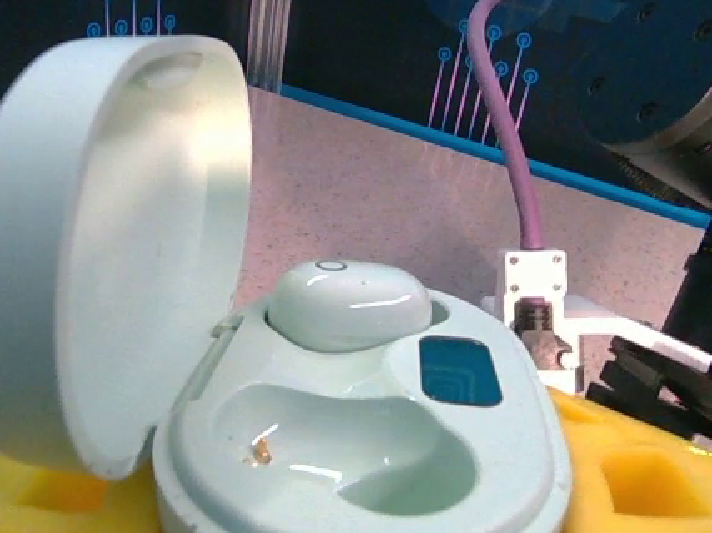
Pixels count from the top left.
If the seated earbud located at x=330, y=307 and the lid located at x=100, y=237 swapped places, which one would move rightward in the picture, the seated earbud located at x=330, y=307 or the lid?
the lid
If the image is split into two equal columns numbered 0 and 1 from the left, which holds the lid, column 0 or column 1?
column 0
